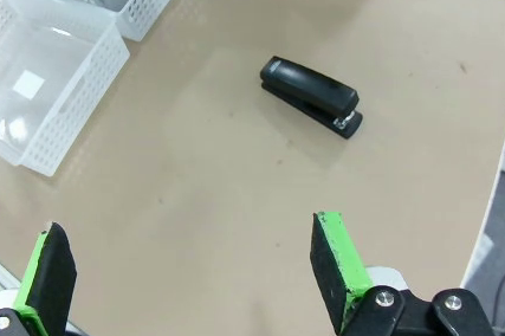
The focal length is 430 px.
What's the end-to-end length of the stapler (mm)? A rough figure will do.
Approximately 119 mm.
